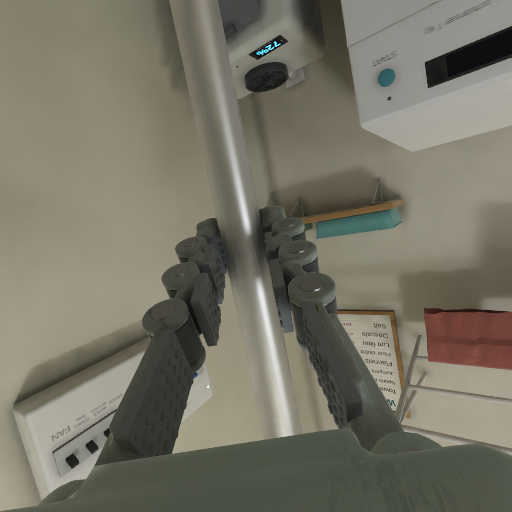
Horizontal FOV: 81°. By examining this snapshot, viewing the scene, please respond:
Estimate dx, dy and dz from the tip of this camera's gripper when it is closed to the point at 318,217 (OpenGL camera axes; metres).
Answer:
(0.222, 0.129, -0.881)

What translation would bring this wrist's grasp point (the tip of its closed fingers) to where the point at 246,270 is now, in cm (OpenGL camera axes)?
(0.2, -1.1, 0.7)

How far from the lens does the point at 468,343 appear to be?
34.50 inches

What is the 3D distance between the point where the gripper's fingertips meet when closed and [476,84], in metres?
0.443

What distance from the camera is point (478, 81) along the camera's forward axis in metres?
0.391

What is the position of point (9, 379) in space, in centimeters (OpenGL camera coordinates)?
(-44.9, -22.5, -54.2)

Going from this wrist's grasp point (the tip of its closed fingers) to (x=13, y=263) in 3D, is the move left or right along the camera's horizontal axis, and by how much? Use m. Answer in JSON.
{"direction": "left", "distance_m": 0.452}

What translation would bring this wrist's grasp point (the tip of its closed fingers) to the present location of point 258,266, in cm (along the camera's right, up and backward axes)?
(0.7, -0.9, 0.6)

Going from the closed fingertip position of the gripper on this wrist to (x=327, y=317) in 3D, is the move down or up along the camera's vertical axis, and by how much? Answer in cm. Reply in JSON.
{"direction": "down", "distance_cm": 2.1}

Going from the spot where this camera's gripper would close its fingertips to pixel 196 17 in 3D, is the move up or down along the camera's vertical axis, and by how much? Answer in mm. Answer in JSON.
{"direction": "up", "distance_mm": 98}

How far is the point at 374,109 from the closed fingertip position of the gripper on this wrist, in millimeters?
432

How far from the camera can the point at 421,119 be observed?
507 millimetres

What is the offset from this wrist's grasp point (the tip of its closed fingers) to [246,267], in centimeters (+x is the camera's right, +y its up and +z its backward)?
(0.2, -1.0, 0.7)

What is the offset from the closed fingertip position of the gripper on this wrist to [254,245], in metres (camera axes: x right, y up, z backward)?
(0.005, 0.001, 0.007)

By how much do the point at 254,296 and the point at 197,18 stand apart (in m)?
0.126

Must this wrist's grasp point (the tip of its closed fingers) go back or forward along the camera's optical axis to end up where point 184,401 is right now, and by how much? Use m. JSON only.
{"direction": "back", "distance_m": 0.060}

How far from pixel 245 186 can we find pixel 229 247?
0.030 metres

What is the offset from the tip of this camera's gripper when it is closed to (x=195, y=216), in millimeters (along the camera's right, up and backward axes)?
(-187, 121, -799)

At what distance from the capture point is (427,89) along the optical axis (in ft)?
1.386
